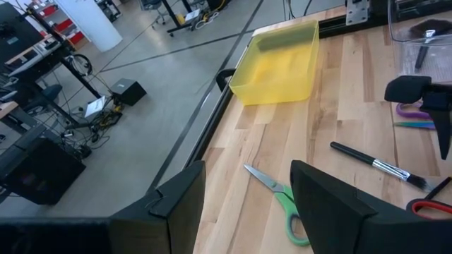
**If the gripper pushed the silver ferrule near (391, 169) sideways away from itself, which way would the silver ferrule slide, left or right, from the camera's view?
[A] left
[B] right**
B

**For the quickest grab of the silver ferrule, should the gripper parked at the left or right edge of the picture be used?
[A] left
[B] right**
B

